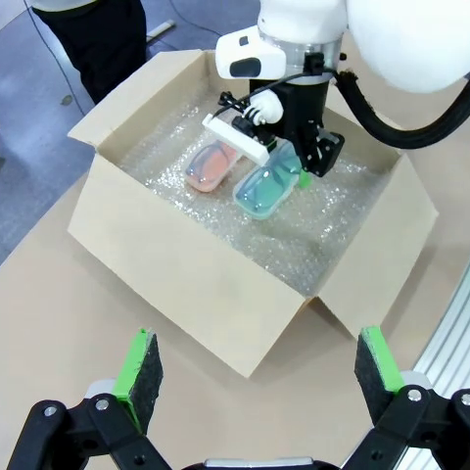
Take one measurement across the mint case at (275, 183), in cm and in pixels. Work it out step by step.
Physical size ~ 5.6 cm
Opposite edges: (257, 167), (288, 195)
Apparent size = sqrt((288 - 257)**2 + (195 - 167)**2) = 42 px
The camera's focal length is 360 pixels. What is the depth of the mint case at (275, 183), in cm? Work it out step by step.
Depth = focal length * physical size / apparent size = 360 * 5.6 / 42 = 48.0 cm
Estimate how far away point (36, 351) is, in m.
0.460
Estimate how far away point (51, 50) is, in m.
1.977
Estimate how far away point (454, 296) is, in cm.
63.8
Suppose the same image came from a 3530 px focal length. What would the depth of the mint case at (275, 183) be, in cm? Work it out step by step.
Depth = focal length * physical size / apparent size = 3530 * 5.6 / 42 = 470.7 cm
